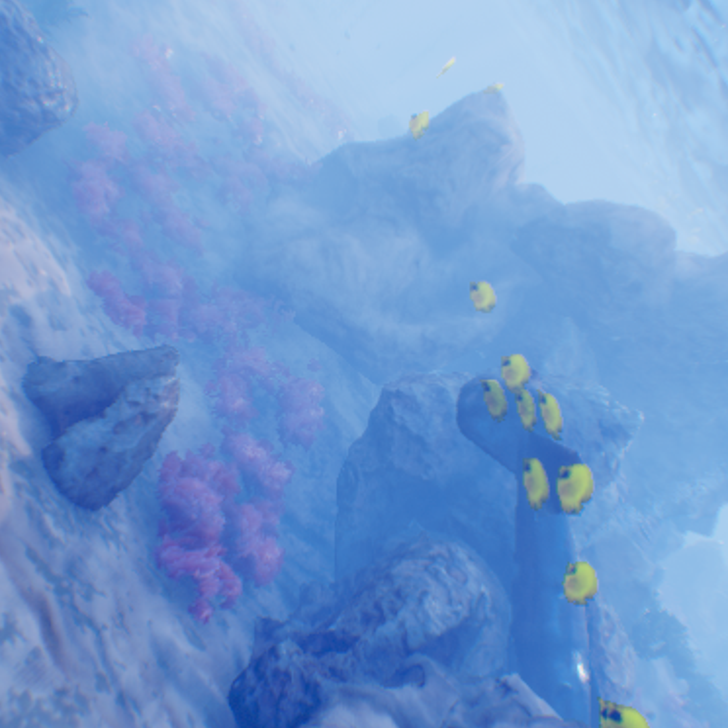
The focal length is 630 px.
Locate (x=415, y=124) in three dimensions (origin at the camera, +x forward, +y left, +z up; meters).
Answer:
(11.89, -0.98, 4.56)

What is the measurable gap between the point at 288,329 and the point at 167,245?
399 centimetres

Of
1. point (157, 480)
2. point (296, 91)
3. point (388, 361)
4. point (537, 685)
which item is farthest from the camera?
point (296, 91)

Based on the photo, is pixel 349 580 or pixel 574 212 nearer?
pixel 349 580

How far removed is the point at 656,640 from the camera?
19.2 metres

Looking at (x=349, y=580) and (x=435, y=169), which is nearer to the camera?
(x=349, y=580)

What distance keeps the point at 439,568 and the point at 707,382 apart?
14.1 m

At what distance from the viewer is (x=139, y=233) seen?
15928 mm

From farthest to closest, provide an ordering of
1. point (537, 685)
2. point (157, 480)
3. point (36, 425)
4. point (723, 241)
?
point (723, 241) > point (537, 685) > point (157, 480) > point (36, 425)

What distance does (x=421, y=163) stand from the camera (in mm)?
18376

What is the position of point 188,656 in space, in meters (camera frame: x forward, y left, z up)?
(8.29, 2.33, -3.88)

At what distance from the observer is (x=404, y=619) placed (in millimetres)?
9748

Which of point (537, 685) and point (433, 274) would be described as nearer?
point (537, 685)

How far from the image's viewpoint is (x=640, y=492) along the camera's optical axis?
2167cm

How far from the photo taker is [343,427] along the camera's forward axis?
17238 mm

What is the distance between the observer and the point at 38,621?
595 cm

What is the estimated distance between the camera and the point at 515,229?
2054cm

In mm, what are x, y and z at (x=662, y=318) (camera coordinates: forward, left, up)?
(19011, -8948, 1398)

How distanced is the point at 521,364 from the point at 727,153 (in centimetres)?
2203

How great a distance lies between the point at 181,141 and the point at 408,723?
1645 cm

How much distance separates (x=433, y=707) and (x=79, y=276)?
10.2 metres

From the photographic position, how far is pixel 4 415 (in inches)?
304

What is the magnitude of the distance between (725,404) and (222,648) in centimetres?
1835
